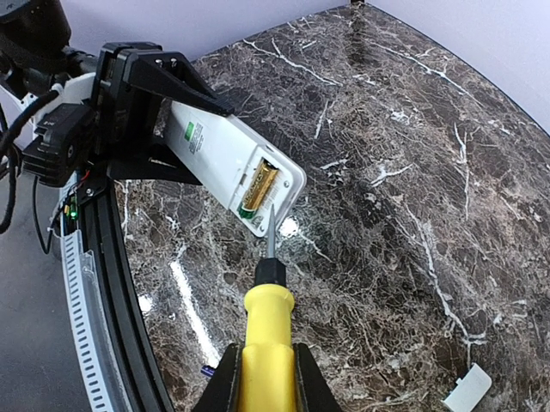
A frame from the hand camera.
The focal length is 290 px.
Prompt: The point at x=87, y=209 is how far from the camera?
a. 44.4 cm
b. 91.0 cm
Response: a

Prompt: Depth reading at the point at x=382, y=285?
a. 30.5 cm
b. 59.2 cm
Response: a

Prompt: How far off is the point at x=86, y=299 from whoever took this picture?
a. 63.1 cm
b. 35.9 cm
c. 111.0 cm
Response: b

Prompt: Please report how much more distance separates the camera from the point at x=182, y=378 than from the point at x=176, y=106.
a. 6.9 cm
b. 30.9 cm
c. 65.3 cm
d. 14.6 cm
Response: a

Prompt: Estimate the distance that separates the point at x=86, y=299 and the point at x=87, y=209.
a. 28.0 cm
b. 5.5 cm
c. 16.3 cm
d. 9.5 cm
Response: c

